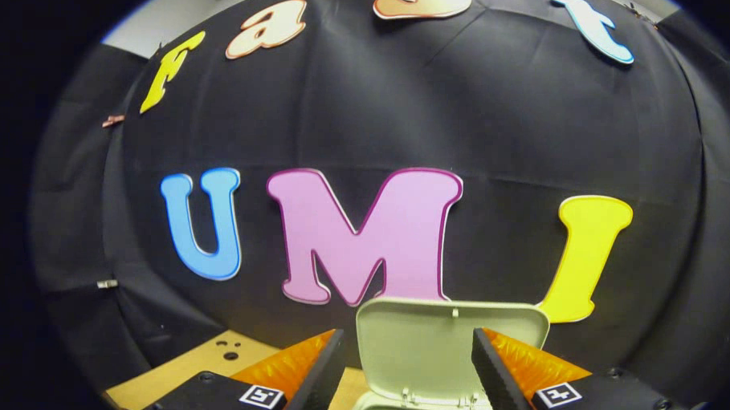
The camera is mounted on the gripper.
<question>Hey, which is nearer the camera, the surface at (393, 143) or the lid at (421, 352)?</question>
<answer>the lid at (421, 352)</answer>
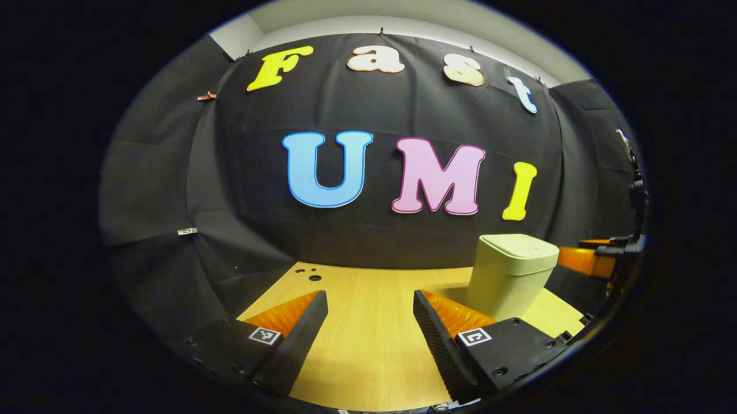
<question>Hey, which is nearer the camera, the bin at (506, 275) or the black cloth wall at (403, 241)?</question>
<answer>the bin</answer>
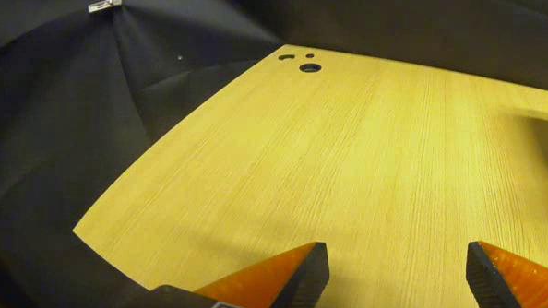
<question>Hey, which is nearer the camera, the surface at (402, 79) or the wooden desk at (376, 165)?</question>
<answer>the wooden desk at (376, 165)</answer>
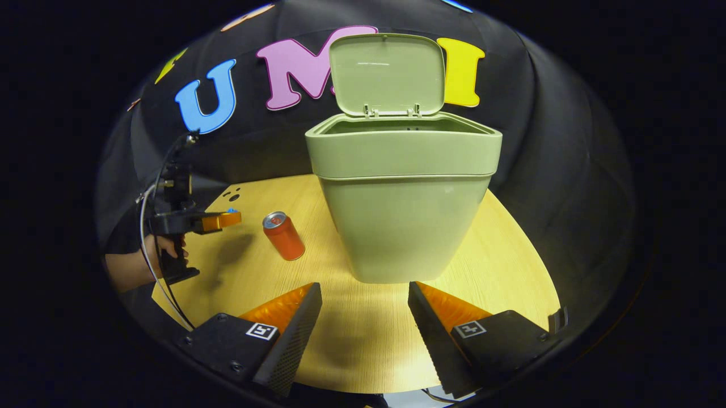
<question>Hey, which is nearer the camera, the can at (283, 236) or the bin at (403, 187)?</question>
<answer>the bin</answer>
